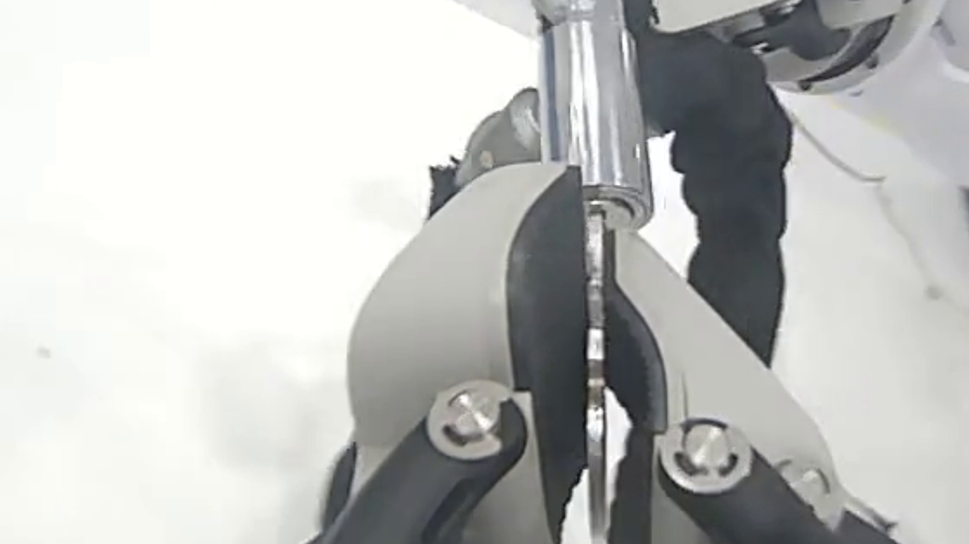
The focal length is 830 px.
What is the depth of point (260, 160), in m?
0.46
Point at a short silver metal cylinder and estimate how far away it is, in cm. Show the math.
Position in the image: (590, 87)
Edge pixels: (541, 103), (638, 93)
Size in pixels = √((638 - 541)² + (103 - 93)²) = 98 px
Real size ≈ 1.7 cm
Depth = focal length × real size / size in pixels = 830 × 1.7 / 98 = 14.4 cm
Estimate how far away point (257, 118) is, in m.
0.48
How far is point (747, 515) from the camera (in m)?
0.08
